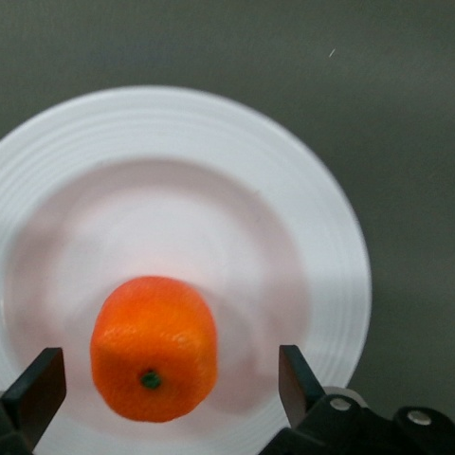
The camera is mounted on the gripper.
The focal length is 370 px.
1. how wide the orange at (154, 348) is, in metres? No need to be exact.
about 0.06 metres
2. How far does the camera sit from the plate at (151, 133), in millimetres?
about 172 millimetres
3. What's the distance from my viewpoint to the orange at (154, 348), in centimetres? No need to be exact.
about 16 centimetres
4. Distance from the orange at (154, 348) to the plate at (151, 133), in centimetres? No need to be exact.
about 10 centimetres
